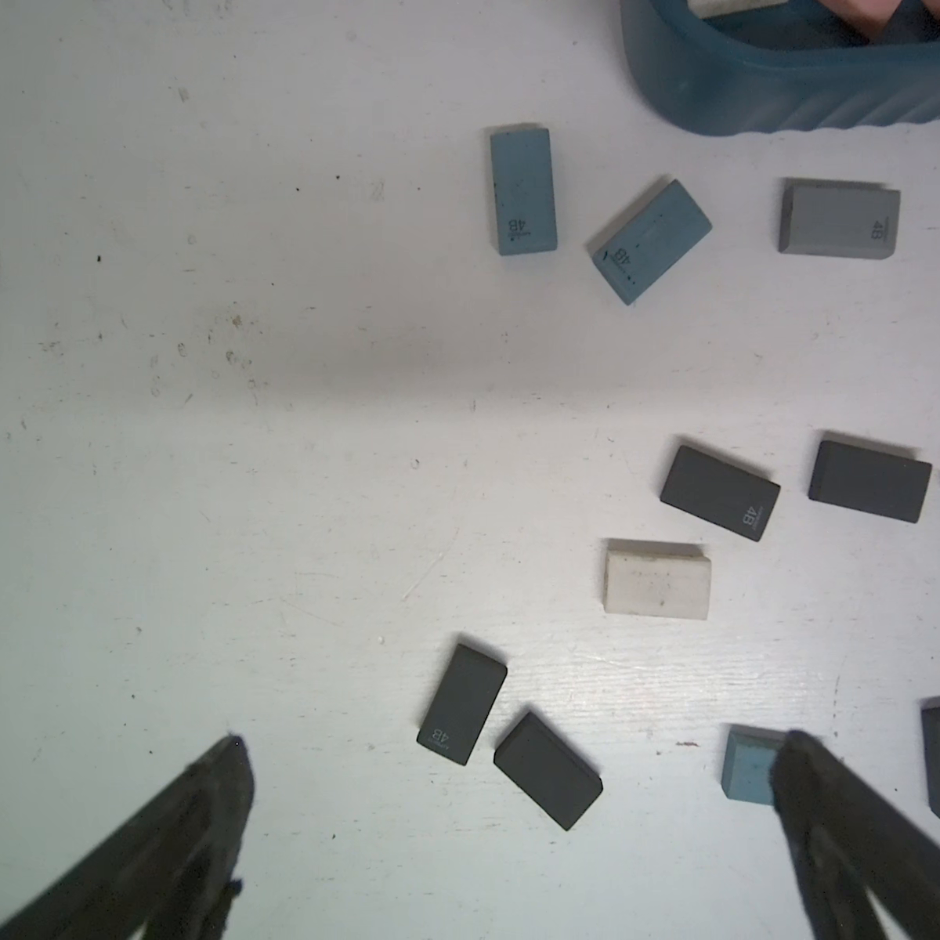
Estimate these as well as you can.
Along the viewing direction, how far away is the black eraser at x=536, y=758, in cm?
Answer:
23.3 cm
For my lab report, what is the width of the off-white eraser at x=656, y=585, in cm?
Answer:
2.5 cm
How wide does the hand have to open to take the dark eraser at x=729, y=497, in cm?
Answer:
2.4 cm
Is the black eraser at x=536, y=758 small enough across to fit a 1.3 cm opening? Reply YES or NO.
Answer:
NO
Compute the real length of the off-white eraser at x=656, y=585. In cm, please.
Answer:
4.5 cm
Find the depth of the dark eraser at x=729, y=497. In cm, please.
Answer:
22.5 cm
